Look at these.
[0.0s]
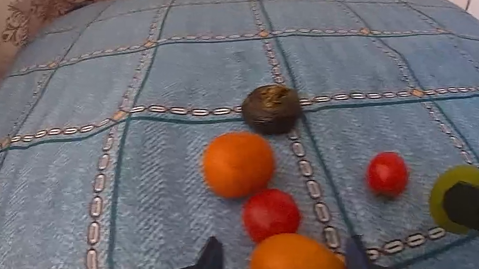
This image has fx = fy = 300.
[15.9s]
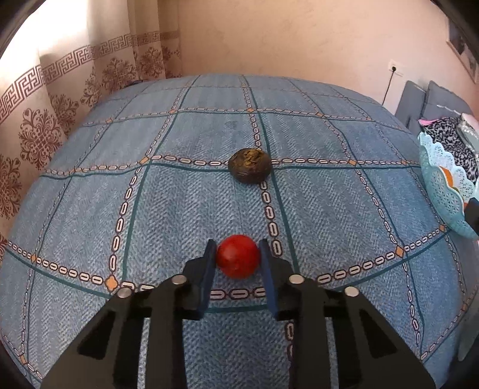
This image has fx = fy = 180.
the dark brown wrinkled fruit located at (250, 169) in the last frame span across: 0.041 m
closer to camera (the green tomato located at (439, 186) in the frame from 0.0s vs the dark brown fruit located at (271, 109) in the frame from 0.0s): The green tomato
